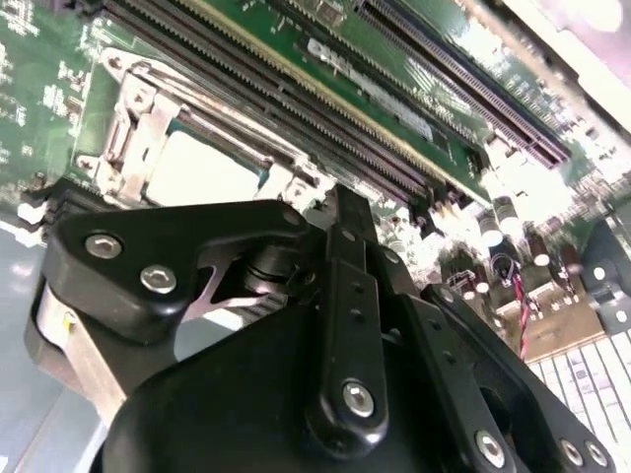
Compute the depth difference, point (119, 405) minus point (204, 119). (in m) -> -0.083
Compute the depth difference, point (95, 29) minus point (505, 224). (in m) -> -0.027
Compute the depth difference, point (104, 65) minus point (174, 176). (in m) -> -0.022
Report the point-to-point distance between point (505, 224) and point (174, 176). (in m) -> 0.137
